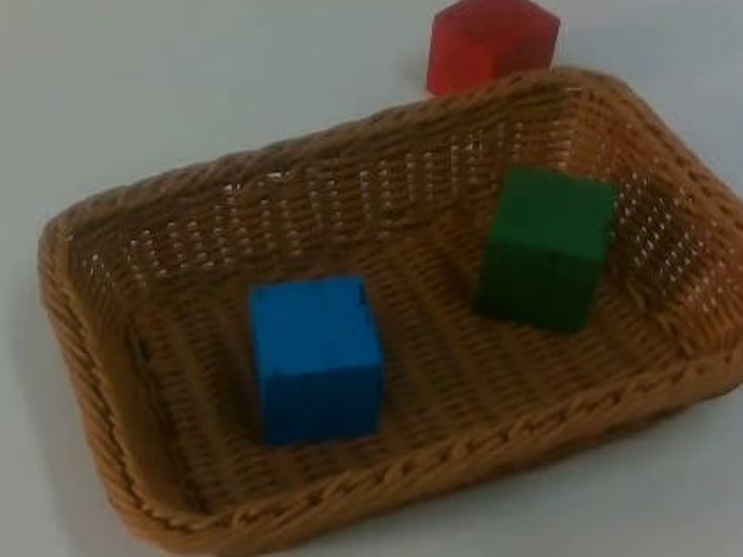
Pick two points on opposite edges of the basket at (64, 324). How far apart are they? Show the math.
True span ≈ 29.4 cm
Opposite edges: (80, 410), (711, 173)
Apparent span = √((711 − 80)² + (410 − 173)²) = 674 px
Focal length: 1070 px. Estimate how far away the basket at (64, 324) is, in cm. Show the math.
Distance = focal length × true span ÷ apparent span = 1070 × 29.4 ÷ 674 = 46.7 cm
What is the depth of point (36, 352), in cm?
51.8
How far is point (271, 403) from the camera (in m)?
0.438
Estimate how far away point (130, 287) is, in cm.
51.0
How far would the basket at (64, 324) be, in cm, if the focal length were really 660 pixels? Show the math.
Distance = focal length × true span ÷ apparent span = 660 × 29.4 ÷ 674 = 28.8 cm
